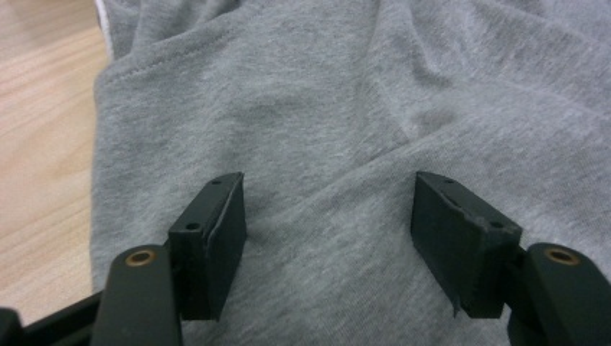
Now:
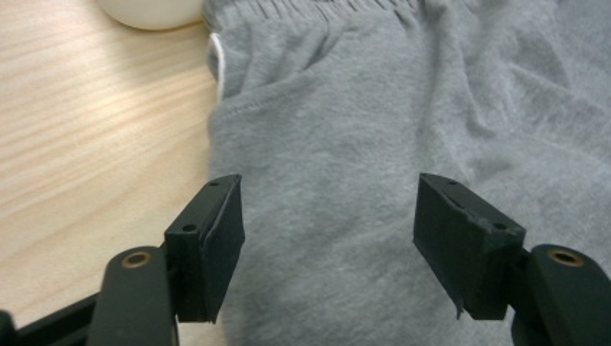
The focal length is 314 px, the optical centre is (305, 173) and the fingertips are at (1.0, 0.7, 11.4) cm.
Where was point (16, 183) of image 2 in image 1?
out of view
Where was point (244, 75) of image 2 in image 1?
[133, 35]
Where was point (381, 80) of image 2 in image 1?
[310, 28]
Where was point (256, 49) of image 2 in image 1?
[143, 1]
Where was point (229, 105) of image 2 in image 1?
[110, 72]
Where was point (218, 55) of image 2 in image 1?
[100, 12]
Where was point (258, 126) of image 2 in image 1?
[149, 94]
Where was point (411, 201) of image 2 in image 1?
[342, 170]
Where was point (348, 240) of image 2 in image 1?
[261, 221]
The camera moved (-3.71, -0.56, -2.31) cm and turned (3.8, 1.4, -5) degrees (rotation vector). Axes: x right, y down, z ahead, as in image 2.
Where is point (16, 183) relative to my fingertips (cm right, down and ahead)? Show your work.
In image 1: out of view, so can't triangulate
Depth ≈ 13.2 cm
Right of the camera ≈ -12.3 cm
Down from the camera ≈ 0.4 cm
Offset = (right, down, depth) − fingertips = (-12.3, 0.4, 13.2) − (1.0, 0.7, 11.4) = (-13.3, -0.3, 1.8) cm
Between the fingers? no
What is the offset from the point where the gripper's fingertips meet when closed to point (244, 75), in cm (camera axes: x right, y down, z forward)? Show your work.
In image 1: (133, 35)
Lens distortion: small
Corrected for the turn = (133, 35) rotated by (-3.8, -1.4, 5) degrees = (140, 43)
Parallax in x = 140 − 244 = -104 px
Pixels from centre = 140 − 305 = -165 px
Depth = (focal length × move right − pixels from centre × move ahead) / parallax = (314 × (-3.71) − (-165) × (-2.31)) / (-104) = (-1164.94 − 381.15) / (-104) = -1546.09 / (-104) = 14.9 cm
Right of the camera = (x − centre x) × depth / focal length = (244 − 305) × 14.9 / 314 = -2.9 cm
Down from the camera = (y − centre y) × depth / focal length = (75 − 173) × 14.9 / 314 = -4.7 cm
Offset = (right, down, depth) − fingertips = (-2.9, -4.7, 14.9) − (1.0, 0.7, 11.4) = (-3.9, -5.4, 3.5) cm
Between the fingers? no
